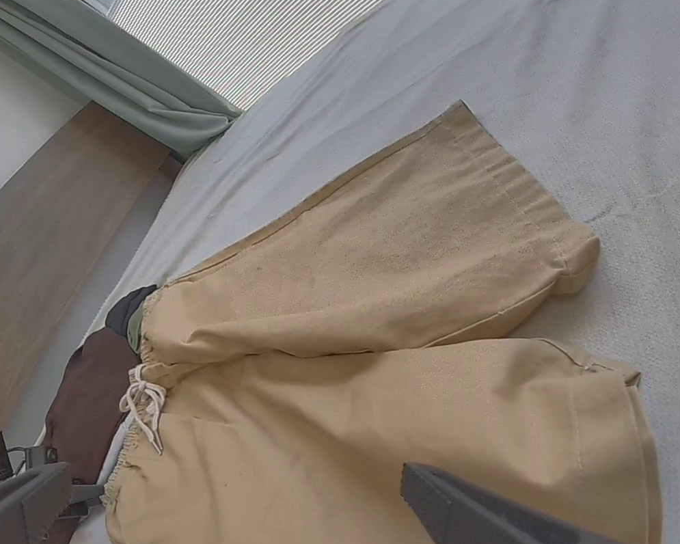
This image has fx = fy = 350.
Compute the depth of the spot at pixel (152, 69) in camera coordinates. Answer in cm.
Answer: It's roughly 101.4 centimetres from the lens.
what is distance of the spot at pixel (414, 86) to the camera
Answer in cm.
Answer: The camera is 42.4 centimetres from the spot at pixel (414, 86).
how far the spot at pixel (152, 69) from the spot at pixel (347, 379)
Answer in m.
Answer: Looks like 1.283 metres.
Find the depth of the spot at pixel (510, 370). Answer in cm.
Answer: Depth: 14.8 centimetres.
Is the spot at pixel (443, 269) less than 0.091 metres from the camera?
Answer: No
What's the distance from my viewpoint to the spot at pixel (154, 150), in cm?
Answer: 123.0 centimetres from the camera.
